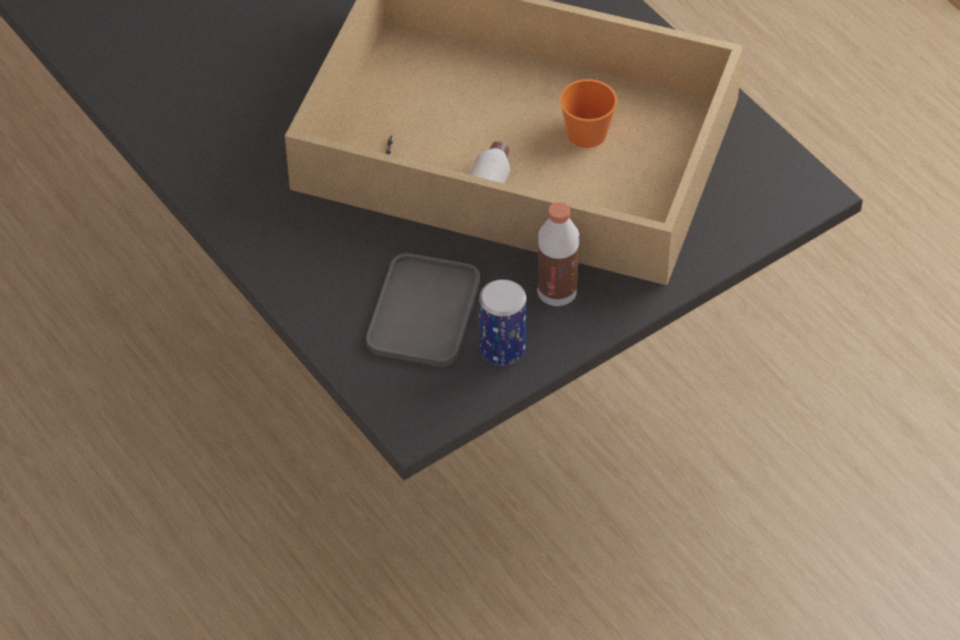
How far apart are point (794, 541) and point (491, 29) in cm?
98.3

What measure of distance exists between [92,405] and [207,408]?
19.9 centimetres

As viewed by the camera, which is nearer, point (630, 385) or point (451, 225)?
point (451, 225)

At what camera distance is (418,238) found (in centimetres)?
386.0

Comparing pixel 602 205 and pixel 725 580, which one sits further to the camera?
pixel 725 580

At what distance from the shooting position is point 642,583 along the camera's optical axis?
4.191m

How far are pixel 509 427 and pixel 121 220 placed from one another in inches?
33.52

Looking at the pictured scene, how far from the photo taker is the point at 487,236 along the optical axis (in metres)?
3.852

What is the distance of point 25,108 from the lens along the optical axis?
487.2 centimetres

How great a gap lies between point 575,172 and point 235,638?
0.937m

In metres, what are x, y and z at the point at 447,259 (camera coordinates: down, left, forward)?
(-0.091, 0.049, 3.834)

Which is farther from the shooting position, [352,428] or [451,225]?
[352,428]

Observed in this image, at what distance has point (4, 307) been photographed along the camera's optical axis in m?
4.565

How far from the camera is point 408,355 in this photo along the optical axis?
3.704 meters

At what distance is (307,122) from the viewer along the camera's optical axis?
152.61 inches

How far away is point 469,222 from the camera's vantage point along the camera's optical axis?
3841mm

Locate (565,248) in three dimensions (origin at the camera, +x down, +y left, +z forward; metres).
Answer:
(-0.103, -0.123, 3.679)

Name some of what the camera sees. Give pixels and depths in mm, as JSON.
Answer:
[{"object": "tray", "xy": [423, 309], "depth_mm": 3770}, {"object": "bottle", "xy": [558, 257], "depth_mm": 3691}]
